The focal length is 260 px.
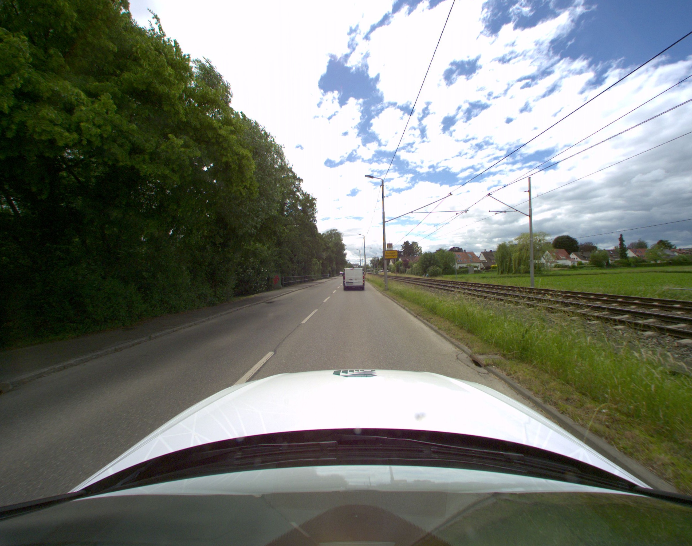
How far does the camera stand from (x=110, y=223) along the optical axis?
7.53 metres

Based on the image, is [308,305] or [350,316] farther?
[308,305]

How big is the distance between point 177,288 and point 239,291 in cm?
1678

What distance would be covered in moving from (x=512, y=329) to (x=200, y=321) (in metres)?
9.17

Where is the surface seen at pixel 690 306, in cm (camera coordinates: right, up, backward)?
(1170, -120, -893)

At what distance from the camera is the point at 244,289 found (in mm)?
25396

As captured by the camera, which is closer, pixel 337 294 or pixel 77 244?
pixel 77 244

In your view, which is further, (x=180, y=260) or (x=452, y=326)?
(x=180, y=260)

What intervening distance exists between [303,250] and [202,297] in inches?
907

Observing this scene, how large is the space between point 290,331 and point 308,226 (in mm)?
27638

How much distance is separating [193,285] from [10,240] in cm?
584

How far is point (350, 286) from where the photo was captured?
21.3 metres

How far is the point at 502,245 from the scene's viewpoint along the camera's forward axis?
261 ft

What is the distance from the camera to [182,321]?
355 inches

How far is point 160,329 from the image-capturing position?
7.67 meters

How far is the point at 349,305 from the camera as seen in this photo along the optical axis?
11.8m

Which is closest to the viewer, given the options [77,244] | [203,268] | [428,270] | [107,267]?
[77,244]

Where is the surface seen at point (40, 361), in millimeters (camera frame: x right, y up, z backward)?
(-6003, -1718, -5004)

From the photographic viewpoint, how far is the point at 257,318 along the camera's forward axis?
9371 millimetres

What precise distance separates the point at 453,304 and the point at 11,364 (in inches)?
382

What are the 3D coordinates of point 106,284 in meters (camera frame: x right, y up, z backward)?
(-7.83, -0.41, -8.30)

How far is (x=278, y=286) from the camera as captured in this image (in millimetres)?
28006

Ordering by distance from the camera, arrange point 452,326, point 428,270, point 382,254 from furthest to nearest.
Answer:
point 428,270, point 382,254, point 452,326
